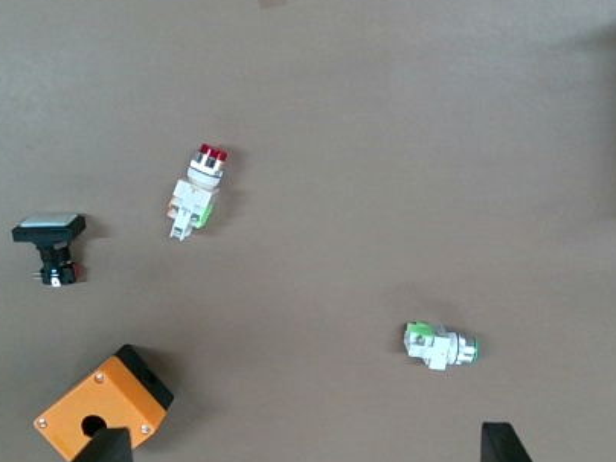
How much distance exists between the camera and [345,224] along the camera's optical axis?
1.741 feet

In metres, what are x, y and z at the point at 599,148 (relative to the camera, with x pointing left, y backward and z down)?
(-0.260, -0.507, -0.073)

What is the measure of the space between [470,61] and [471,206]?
4.99 inches

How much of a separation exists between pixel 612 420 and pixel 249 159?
0.426m

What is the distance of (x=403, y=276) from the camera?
1.763 feet

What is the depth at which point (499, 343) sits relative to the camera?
546mm

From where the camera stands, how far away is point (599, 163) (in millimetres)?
509

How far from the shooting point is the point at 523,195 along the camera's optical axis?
51.8cm

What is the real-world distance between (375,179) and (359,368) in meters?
0.179

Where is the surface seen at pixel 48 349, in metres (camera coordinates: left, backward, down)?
(0.240, -0.566, 0.110)

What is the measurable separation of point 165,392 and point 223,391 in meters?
0.053

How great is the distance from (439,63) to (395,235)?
15.6 cm

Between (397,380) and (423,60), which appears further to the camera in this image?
(397,380)

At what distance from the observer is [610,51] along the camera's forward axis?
0.490 metres

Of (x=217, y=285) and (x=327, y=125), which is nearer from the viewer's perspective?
(x=327, y=125)

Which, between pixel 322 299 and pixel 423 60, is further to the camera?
pixel 322 299

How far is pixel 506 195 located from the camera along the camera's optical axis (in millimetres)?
519

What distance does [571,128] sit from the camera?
50.4 cm

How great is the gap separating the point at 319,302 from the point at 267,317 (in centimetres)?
5.0

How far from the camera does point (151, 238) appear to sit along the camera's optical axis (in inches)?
21.32

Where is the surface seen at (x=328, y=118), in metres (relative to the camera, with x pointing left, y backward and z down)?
(-0.019, -0.513, -0.098)
